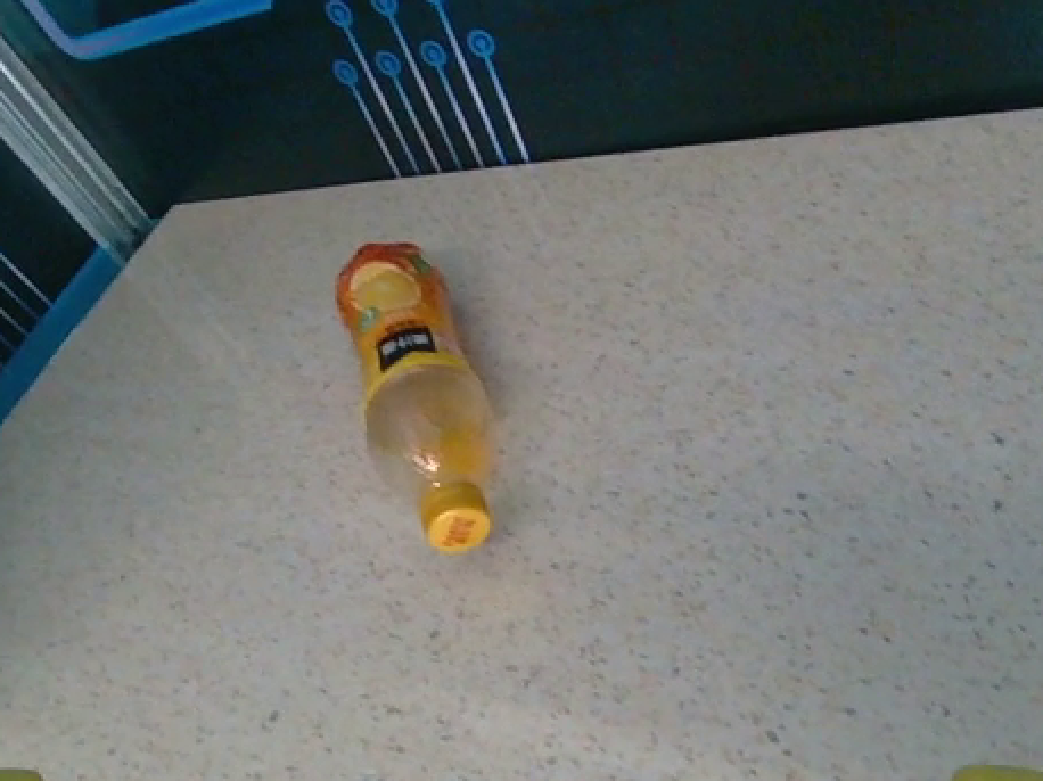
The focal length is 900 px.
Q: How much jaw opening does the yellow cap require?
A. 5.3 cm
B. 2.9 cm
A: B
Q: Pick the nearer of the yellow cap and the orange label at [392, 290].
A. the orange label
B. the yellow cap
A: B
